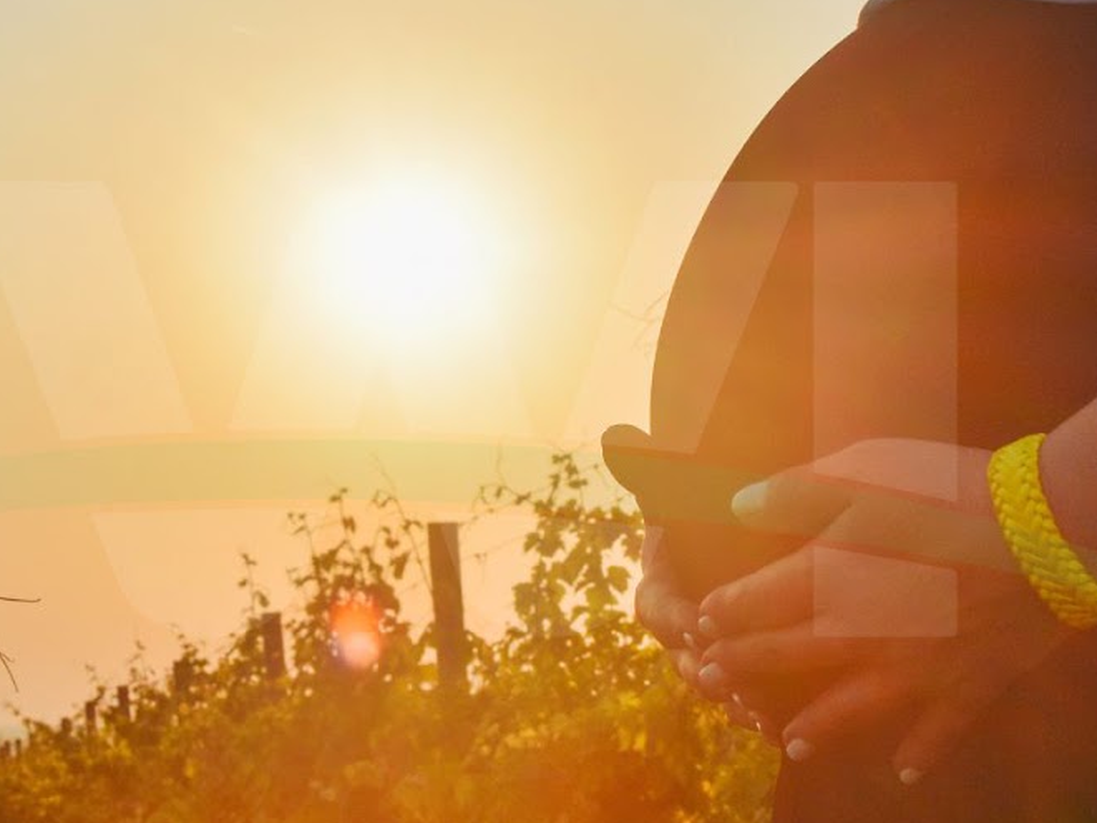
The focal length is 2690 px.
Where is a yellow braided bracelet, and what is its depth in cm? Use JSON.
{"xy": [1043, 538], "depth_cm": 86.3}
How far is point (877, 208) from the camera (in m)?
0.998
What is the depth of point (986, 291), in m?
0.953
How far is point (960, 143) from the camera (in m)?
0.976
